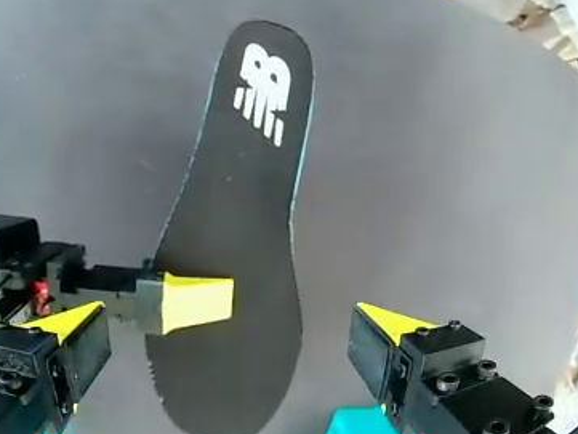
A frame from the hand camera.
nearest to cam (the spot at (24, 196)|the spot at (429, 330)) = spot at (429, 330)
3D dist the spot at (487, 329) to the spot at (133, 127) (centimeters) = 60.6
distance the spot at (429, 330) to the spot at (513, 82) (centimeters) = 56.4
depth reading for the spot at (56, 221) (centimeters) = 36.2
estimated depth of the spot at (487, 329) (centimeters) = 46.9
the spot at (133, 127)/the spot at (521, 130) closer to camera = spot at (133, 127)
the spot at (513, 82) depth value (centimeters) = 44.7
